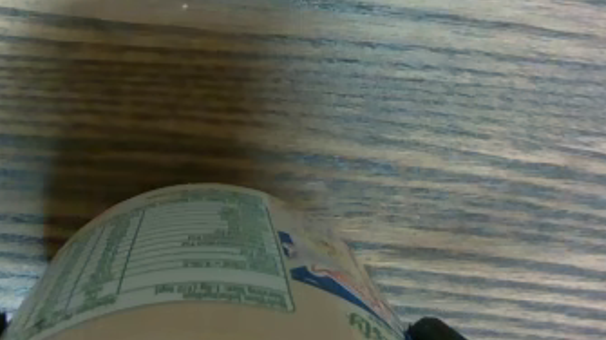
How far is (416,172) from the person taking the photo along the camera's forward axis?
0.116 meters

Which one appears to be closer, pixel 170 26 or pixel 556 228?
pixel 170 26

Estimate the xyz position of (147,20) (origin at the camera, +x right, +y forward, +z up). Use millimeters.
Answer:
(-28, 101, 27)

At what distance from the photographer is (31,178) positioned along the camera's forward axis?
104mm

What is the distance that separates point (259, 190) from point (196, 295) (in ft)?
0.139

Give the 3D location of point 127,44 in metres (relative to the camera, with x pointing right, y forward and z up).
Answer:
(-0.032, 0.101, 0.023)

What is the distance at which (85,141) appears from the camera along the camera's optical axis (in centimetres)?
10.4

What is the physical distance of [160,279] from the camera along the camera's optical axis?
73 mm

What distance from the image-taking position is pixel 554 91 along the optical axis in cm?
11.6

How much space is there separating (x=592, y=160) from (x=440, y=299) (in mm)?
39

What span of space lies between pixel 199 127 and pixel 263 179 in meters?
0.016

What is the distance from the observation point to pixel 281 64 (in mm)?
107

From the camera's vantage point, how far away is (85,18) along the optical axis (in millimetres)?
99

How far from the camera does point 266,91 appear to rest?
10.8 centimetres

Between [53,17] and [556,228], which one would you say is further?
[556,228]

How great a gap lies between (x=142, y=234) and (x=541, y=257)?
0.080m

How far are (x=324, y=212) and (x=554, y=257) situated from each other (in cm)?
4.7

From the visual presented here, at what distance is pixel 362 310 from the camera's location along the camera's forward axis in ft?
0.263

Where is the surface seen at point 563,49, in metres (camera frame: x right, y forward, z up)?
(0.047, 0.115, 0.022)
